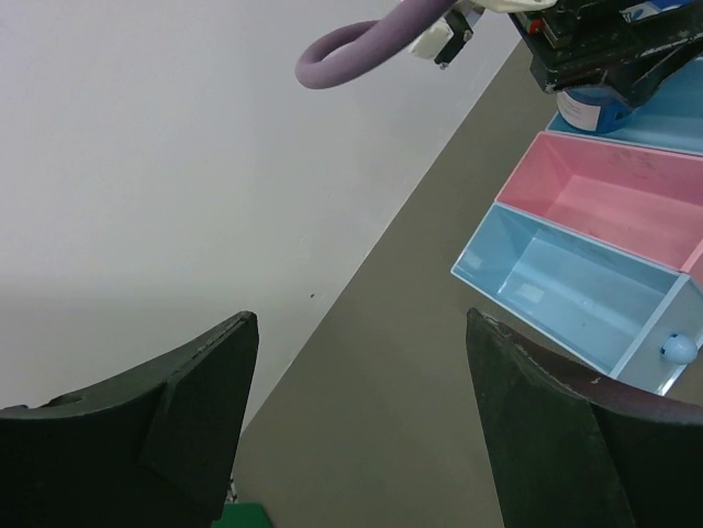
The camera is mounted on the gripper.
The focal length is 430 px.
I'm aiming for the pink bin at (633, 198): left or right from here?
Right, no doubt.

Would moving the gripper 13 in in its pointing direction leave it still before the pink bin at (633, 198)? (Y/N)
N.

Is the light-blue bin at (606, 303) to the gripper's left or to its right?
I'm going with right.

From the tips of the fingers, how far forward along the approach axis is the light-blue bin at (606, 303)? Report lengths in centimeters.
11.8 cm or so.

